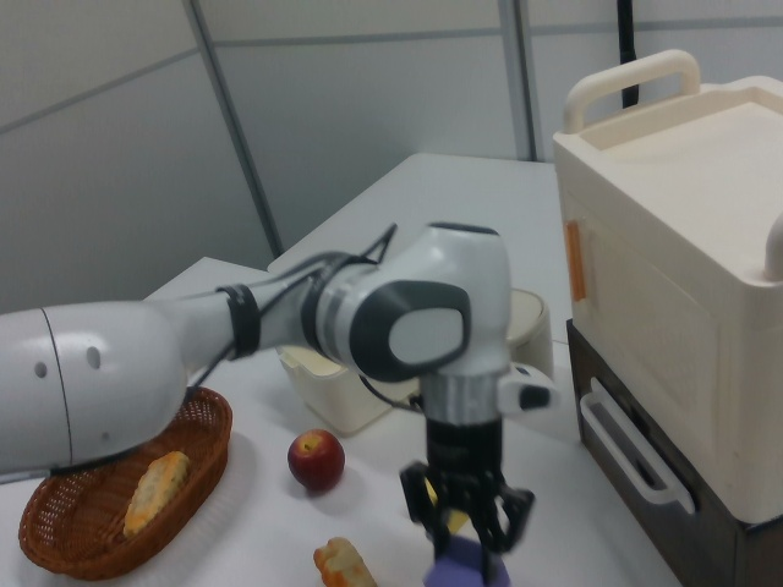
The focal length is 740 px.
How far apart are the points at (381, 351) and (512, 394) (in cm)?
15.1
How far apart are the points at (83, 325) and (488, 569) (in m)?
0.448
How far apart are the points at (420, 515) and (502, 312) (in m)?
0.238
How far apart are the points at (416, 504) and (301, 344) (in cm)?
20.8
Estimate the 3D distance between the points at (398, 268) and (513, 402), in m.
0.171
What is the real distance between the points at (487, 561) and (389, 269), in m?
0.311
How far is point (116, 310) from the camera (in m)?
0.509
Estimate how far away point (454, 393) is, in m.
0.657
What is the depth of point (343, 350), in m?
0.602
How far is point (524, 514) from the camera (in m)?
0.678
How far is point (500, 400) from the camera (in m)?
0.666
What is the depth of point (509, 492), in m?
0.699
